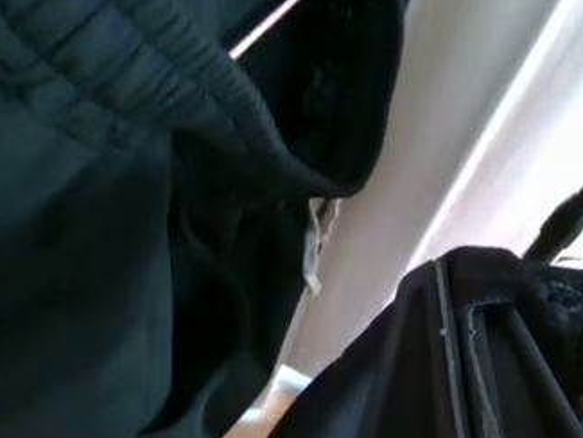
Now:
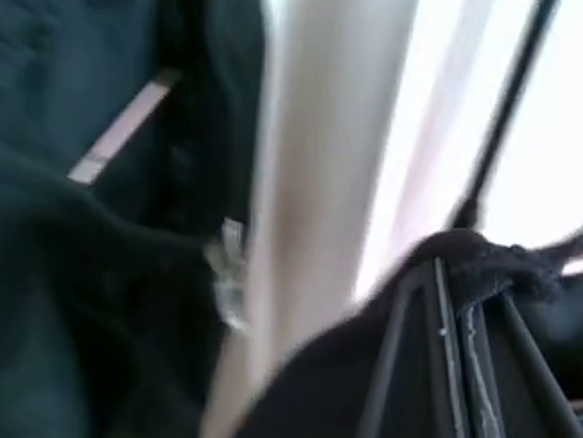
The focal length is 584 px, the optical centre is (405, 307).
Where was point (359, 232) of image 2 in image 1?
[431, 200]
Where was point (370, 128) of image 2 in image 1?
[477, 92]
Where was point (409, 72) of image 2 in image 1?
[536, 40]
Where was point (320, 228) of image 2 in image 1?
[393, 188]
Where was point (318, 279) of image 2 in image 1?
[375, 240]
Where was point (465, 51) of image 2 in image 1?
out of view
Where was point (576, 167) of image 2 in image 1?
out of view
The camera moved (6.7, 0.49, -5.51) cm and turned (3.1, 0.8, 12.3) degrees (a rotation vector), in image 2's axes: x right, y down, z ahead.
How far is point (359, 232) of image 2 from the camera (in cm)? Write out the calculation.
In image 1: (431, 200)
Lens distortion: small
Without the rotation = (431, 200) rotated by (-3.1, -0.8, -12.3) degrees = (403, 230)
Parallax in x = 403 - 359 = 44 px
Pixels from centre = 403 - 405 = -2 px
Depth = (focal length * move right - pixels from centre * move ahead) / parallax = (584 * 6.7 - (-2) * (-5.51)) / 44 = (3912.8 - 11.02) / 44 = 3901.78 / 44 = 88.7 cm
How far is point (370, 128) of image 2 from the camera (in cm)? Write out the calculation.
In image 1: (477, 92)
Lens distortion: small
Without the rotation = (477, 92) rotated by (-3.1, -0.8, -12.3) degrees = (424, 118)
Parallax in x = 424 - 370 = 54 px
Pixels from centre = 424 - 405 = 19 px
Depth = (focal length * move right - pixels from centre * move ahead) / parallax = (584 * 6.7 - 19 * (-5.51)) / 54 = (3912.8 - (-104.69)) / 54 = 4017.49 / 54 = 74.4 cm
